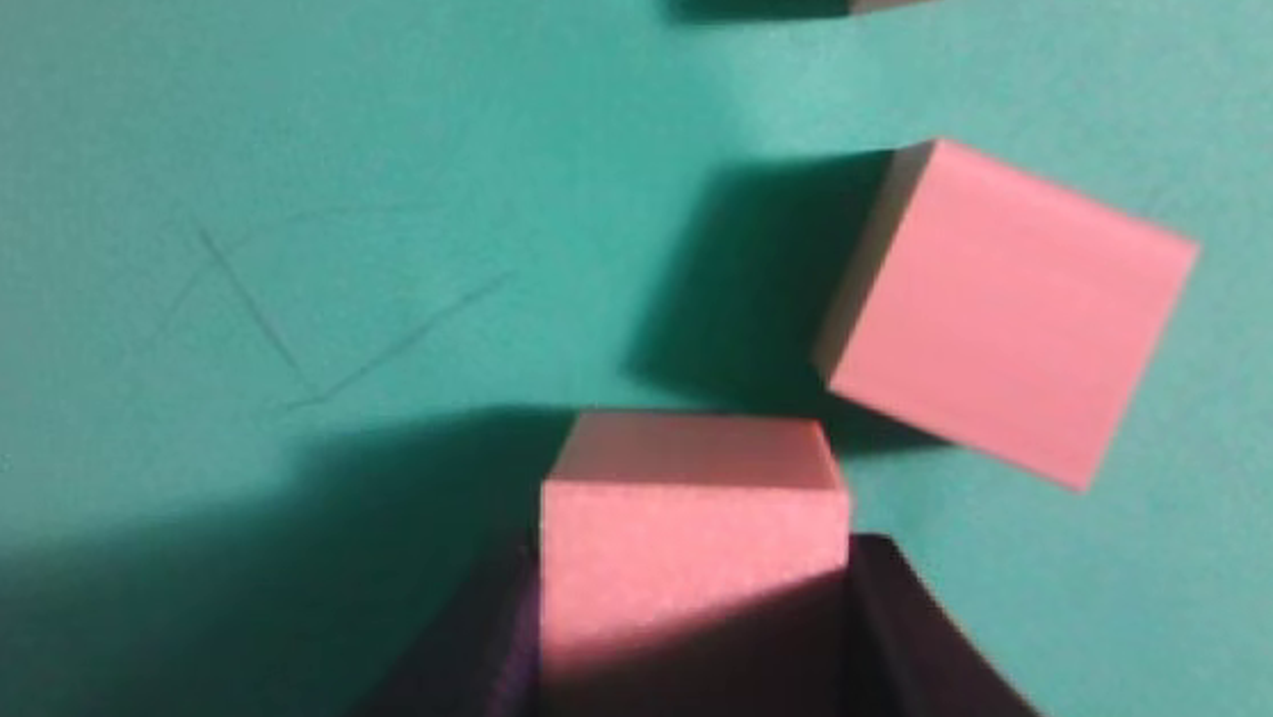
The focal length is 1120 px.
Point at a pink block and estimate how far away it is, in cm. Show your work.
Pixel: (1000, 313)
Opposite edges: (948, 437), (1054, 185)
Apparent size = √((1054 − 948)² + (437 − 185)²) = 273 px
True size ≈ 3.0 cm
Distance = focal length × true size / apparent size = 1120 × 3.0 / 273 = 12.3 cm
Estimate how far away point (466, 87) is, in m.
0.15
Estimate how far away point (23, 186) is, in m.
0.15
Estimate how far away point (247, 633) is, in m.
0.16
